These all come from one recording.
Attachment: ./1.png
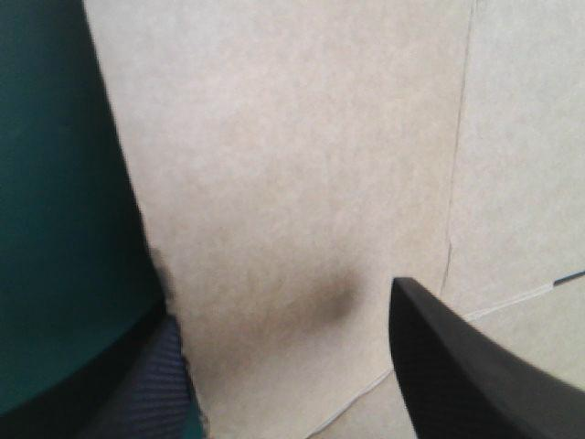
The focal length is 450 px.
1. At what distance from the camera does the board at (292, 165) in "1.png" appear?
The distance between the lens and the board at (292, 165) in "1.png" is 111 mm.
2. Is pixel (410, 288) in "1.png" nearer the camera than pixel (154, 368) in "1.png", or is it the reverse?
Of pixel (410, 288) in "1.png" and pixel (154, 368) in "1.png", the one in front from the camera's view is pixel (154, 368) in "1.png".
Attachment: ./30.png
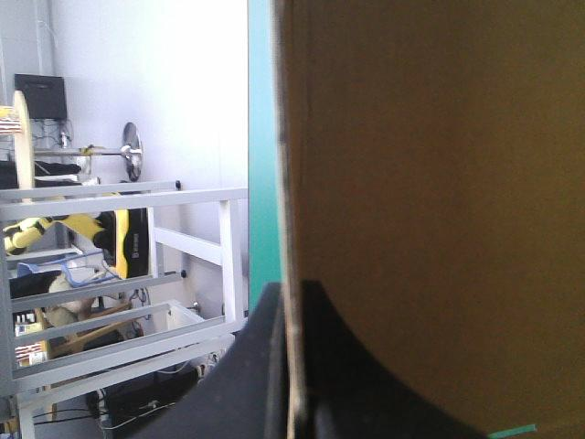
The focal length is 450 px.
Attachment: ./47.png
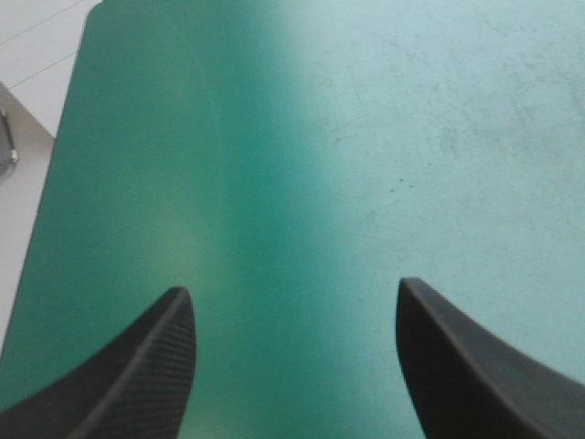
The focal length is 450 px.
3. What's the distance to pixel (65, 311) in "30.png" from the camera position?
The z-distance from the camera to pixel (65, 311) in "30.png" is 3084 mm.
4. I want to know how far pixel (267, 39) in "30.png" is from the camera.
In camera coordinates, pixel (267, 39) in "30.png" has a depth of 477 mm.
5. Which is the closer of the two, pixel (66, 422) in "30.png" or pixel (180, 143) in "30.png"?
When pixel (66, 422) in "30.png" and pixel (180, 143) in "30.png" are compared by distance to the camera, the closer is pixel (66, 422) in "30.png".
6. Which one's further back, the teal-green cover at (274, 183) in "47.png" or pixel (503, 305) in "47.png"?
Of the teal-green cover at (274, 183) in "47.png" and pixel (503, 305) in "47.png", the more distant from the viewpoint is the teal-green cover at (274, 183) in "47.png".
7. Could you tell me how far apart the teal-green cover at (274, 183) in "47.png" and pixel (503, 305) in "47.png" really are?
A string stretched from the teal-green cover at (274, 183) in "47.png" to pixel (503, 305) in "47.png" would measure 219 mm.
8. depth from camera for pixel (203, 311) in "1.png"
Along the camera's viewing axis, pixel (203, 311) in "1.png" is 110 mm out.
